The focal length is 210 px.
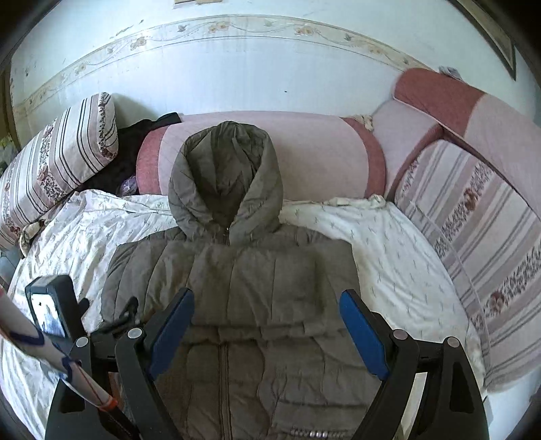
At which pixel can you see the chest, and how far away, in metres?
[257, 281], 0.348 metres

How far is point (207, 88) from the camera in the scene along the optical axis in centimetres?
59.3

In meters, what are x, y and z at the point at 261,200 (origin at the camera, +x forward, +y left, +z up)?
(0.463, 0.013, 0.074)

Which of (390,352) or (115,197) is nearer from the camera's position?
(390,352)

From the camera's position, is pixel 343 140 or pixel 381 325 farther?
pixel 343 140

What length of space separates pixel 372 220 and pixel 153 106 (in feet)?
2.85

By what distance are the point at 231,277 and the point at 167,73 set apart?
732mm

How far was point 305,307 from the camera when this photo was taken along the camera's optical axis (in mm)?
313

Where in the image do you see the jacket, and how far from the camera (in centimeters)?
[264,372], 26.3 centimeters

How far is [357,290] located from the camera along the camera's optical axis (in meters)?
0.36

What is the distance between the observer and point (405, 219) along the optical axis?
1.858ft

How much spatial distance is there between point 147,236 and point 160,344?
453mm

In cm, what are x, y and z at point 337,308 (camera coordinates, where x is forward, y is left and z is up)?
(32.6, -12.0, -13.0)

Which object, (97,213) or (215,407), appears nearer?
(215,407)

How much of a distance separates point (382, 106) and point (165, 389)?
109.1 cm

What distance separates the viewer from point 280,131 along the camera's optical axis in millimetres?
549

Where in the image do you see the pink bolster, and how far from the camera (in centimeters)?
(321, 152), 55.8 centimeters

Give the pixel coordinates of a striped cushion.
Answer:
(480, 237)

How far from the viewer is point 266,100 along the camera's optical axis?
2.155ft

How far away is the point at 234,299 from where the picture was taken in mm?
319

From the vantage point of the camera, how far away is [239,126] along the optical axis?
42.5 centimetres
